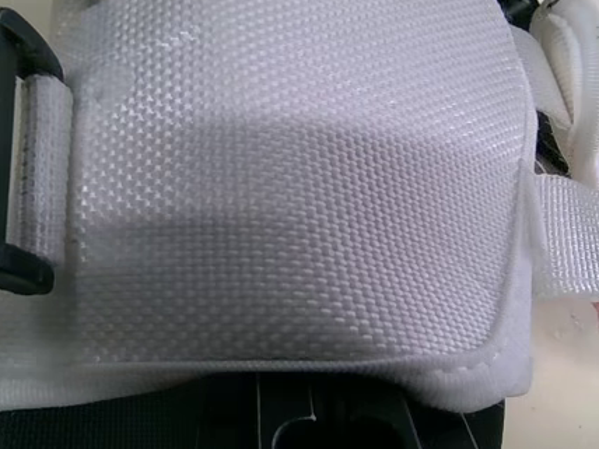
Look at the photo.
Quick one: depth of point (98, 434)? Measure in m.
0.085 metres
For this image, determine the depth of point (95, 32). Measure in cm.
7.8 centimetres
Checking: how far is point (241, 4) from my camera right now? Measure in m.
0.078 metres
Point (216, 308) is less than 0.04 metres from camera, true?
No
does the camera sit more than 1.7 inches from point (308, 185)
Yes
